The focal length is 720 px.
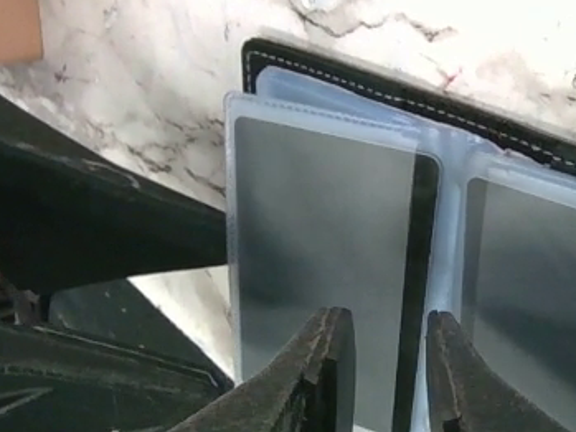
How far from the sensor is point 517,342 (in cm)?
14.7

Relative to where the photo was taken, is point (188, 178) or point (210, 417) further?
point (188, 178)

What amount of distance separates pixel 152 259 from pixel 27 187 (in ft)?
0.120

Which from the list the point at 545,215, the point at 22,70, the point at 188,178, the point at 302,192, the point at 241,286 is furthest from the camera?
the point at 22,70

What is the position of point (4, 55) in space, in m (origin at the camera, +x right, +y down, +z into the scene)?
(-0.114, -0.066, 0.318)

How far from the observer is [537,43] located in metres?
0.139

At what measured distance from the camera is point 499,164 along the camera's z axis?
0.141m

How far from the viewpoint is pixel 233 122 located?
18.2cm

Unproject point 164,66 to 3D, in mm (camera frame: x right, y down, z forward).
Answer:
(-40, -50, 254)

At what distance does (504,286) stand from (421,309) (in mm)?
31

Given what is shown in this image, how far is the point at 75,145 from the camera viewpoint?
0.195 m

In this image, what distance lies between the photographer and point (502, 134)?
0.147 m

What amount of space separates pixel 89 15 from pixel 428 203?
0.178m

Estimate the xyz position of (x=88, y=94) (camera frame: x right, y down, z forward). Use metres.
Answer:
(-0.078, -0.048, 0.305)

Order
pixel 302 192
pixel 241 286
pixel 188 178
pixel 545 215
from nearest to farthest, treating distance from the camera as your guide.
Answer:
pixel 545 215, pixel 302 192, pixel 241 286, pixel 188 178

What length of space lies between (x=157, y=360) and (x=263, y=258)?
0.044 m

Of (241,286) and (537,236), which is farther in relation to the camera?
(241,286)

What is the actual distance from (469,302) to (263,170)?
62mm

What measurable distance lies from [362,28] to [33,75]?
0.694ft

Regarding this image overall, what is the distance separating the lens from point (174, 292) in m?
0.297

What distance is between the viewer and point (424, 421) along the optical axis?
19.0 centimetres

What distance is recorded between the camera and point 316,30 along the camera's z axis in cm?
18.9

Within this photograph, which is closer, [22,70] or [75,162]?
[75,162]
